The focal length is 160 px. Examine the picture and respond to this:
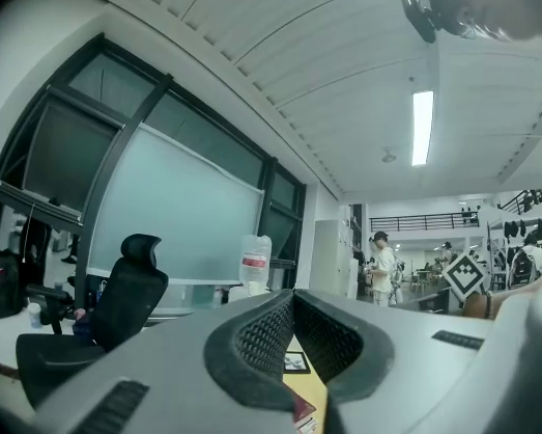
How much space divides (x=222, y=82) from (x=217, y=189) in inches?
43.58

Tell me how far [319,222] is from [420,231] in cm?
510.4

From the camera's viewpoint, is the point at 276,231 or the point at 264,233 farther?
the point at 276,231

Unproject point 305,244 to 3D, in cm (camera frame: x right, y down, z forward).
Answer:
(56.6, 46.1, 254.7)

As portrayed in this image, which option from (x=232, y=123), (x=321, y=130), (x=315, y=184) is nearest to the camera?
(x=232, y=123)

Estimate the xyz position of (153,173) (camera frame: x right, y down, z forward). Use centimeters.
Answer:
(-101.7, -36.5, 119.0)

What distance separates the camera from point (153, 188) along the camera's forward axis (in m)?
1.19

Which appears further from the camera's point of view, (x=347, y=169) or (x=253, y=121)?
(x=347, y=169)

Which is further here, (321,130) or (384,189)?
(384,189)

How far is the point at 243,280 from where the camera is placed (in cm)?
126.0

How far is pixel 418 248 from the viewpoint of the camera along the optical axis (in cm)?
428.1

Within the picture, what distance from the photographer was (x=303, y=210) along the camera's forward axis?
9.117 ft

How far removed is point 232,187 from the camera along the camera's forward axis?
182.4 centimetres

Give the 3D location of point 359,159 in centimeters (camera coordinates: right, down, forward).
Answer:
(144.7, -96.7, 227.4)

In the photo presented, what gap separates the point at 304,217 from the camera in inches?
107.18

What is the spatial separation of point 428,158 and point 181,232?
136.36 inches

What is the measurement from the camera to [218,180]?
168.2cm

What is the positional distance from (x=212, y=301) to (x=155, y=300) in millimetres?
1239

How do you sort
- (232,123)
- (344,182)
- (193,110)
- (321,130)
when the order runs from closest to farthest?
(193,110) < (232,123) < (321,130) < (344,182)

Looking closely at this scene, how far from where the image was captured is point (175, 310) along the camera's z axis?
1.33 metres

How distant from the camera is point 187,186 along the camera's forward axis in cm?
142.0

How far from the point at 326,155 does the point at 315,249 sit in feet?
5.15

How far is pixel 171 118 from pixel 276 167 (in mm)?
1472
